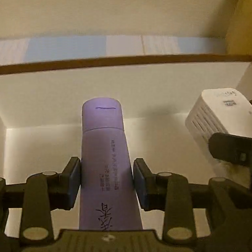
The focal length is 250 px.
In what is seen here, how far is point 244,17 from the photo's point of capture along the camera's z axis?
357mm

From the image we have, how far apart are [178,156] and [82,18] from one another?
298 mm

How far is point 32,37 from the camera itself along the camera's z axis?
1.408 ft

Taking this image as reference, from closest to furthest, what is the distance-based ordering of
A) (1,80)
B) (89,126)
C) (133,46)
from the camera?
(89,126), (1,80), (133,46)

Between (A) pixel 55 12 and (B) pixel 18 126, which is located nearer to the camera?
(B) pixel 18 126

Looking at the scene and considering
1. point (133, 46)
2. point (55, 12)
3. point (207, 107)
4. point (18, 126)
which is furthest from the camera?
point (133, 46)

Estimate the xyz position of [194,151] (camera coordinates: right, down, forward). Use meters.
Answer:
(0.096, 0.037, 0.336)

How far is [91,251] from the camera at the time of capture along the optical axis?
0.186ft

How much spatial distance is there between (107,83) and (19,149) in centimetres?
14.5

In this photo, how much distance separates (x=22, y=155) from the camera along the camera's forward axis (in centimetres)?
29.9

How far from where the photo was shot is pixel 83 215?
0.401ft

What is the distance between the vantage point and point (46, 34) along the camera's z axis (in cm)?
43.2

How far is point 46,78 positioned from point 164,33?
317mm

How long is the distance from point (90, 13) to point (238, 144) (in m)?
0.370

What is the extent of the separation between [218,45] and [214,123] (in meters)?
0.380

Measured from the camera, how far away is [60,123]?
1.068 feet

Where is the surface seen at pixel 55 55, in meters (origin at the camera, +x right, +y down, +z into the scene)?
(-0.125, -0.125, 0.410)

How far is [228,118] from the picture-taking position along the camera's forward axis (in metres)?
0.178

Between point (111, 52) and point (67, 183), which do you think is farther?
point (111, 52)

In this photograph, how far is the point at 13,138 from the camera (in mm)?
310

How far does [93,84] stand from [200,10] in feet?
1.026

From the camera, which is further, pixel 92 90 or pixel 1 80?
pixel 92 90

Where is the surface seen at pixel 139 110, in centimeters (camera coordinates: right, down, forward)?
(1.8, -2.1, 33.8)
